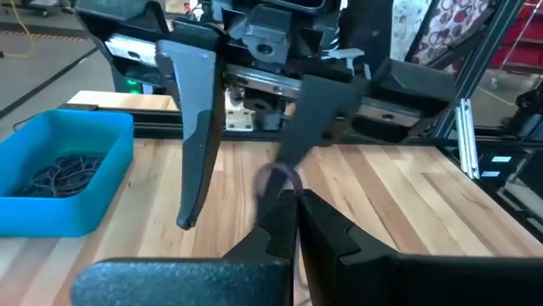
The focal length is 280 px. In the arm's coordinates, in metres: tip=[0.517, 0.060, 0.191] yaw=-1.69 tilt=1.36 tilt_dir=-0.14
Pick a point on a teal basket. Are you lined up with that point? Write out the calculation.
Teal basket: pixel (58, 170)
Spot straight below the gripper: below the image
Offset right in the image ≈ -0.288 m
Offset up in the image ≈ 0.218 m
Image right, in the arm's axes = (cos(yaw), sin(yaw)) = (cos(-1.69), sin(-1.69)) = (-0.119, -0.993)
Image up, in the arm's axes = (-sin(yaw), cos(yaw)) = (0.993, -0.119)
Move = offset right · image right + offset up · image up = -0.288 · (-0.119, -0.993) + 0.218 · (0.993, -0.119) = (0.251, 0.260) m
Target = tip + move = (0.517, 0.060) + (0.251, 0.260) = (0.768, 0.320) m
Length of the move = √(0.251² + 0.260²) = 0.361 m
Lined up (within 0.02 m)? 0.361 ≥ 0.02, so no
